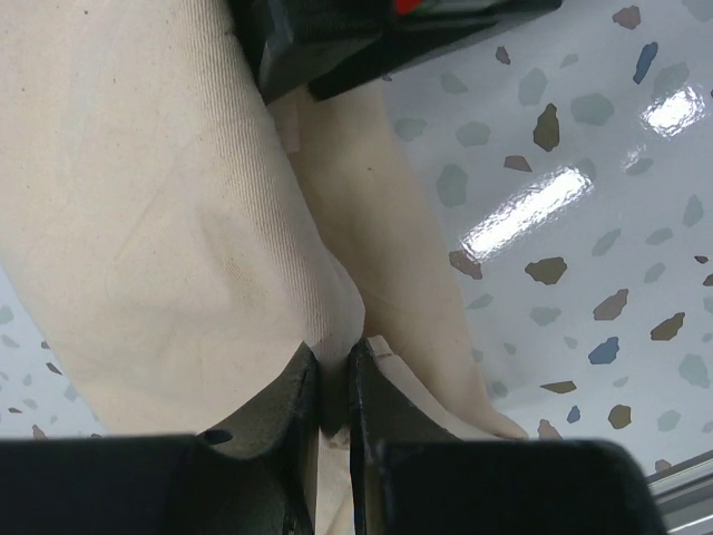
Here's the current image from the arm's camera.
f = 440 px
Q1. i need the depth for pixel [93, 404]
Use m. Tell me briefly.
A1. Looks like 0.243 m.

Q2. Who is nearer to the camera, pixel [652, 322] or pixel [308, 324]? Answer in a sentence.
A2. The nearer one is pixel [308, 324].

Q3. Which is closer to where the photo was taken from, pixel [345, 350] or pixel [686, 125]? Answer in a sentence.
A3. I'd say pixel [345, 350].

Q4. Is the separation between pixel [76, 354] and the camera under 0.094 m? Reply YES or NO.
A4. NO

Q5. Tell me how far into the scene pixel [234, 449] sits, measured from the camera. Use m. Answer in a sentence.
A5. That's 0.064 m.

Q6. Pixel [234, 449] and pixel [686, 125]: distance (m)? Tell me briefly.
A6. 0.226 m

